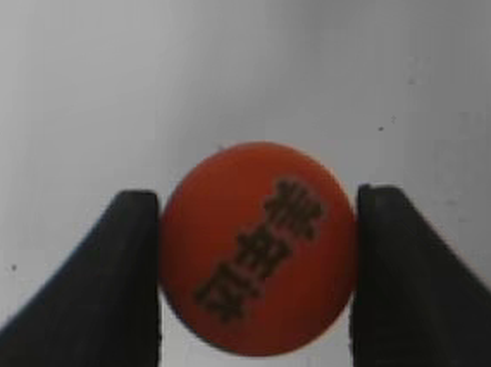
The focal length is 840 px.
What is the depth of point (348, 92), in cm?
18.4
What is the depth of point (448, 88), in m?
0.184
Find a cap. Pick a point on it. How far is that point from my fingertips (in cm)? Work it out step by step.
Where the fingertips would meet: pixel (261, 258), depth ~ 12.1 cm
Cap: pixel (257, 248), depth ~ 11.5 cm
Forward = object depth - fingertip depth = 11.5 - 12.1 = -0.6 cm
Right of the fingertips ~ 0.0 cm
Down from the fingertips ~ -0.3 cm
Straight-line distance = sqrt(forward**2 + right**2 + down**2) = sqrt((-0.6)**2 + 0.0**2 + (-0.3)**2) = 0.7 cm
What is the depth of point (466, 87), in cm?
18.4
